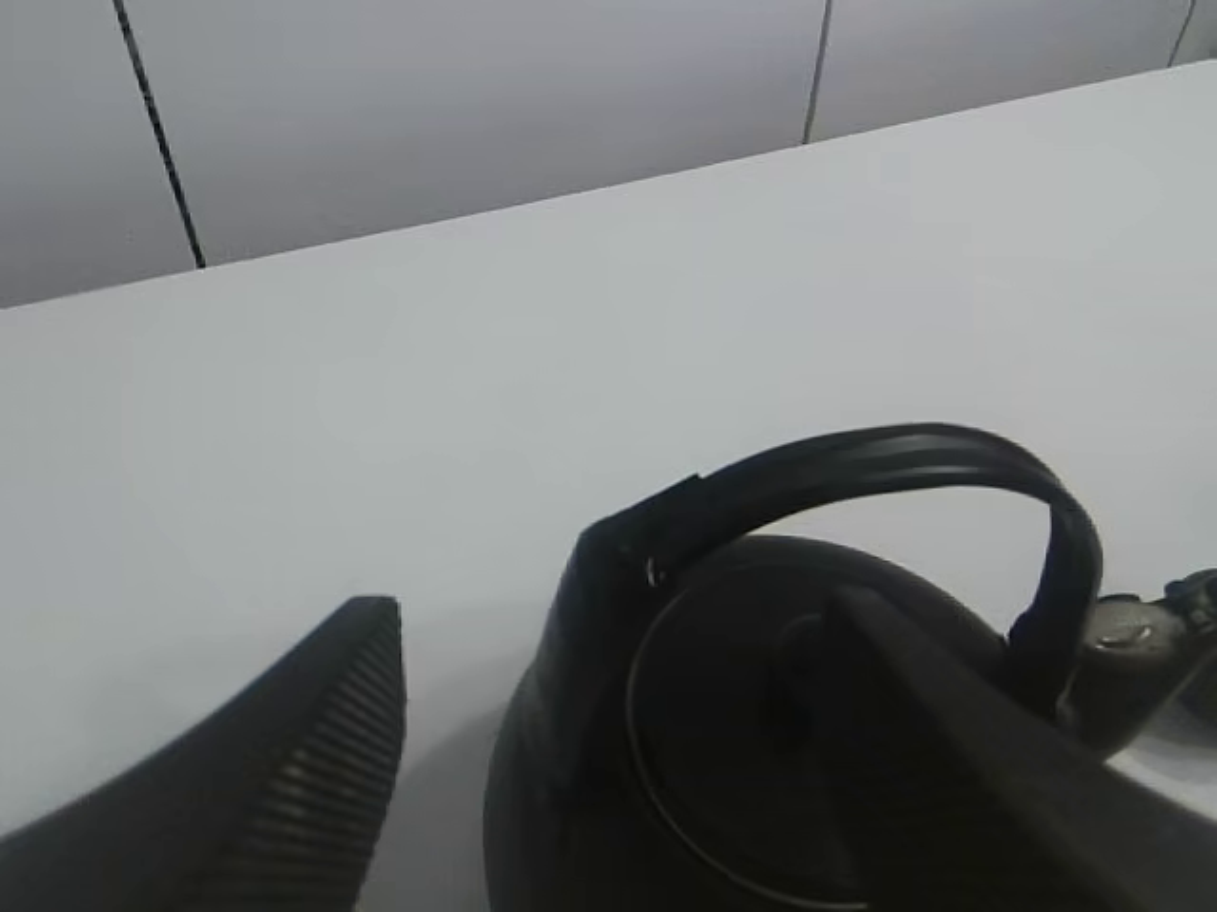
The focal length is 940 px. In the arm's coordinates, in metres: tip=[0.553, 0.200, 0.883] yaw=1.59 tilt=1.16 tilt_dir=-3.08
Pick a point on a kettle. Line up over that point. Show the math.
Kettle: pixel (666, 779)
Where the gripper would land: (629, 888)
Gap right in the picture ~ 0.008 m
Gap up in the picture ~ 0.018 m
Picture right, in the arm's axes = (cos(yaw), sin(yaw)) = (cos(1.59), sin(1.59)) = (-0.019, 1.000)
Picture up, in the arm's axes = (-sin(yaw), cos(yaw)) = (-1.000, -0.019)
Move = gap right * picture right + gap up * picture up = 0.008 * (-0.019, 1.000) + 0.018 * (-1.000, -0.019) = (-0.018, 0.008) m
New position = tip + move = (0.553, 0.200) + (-0.018, 0.008) = (0.535, 0.208) m
Length of the move = sqrt((-0.018)**2 + 0.008**2) = 0.01970 m
Lined up before moving (within 0.02 m)? 0.01970 < 0.02, so yes
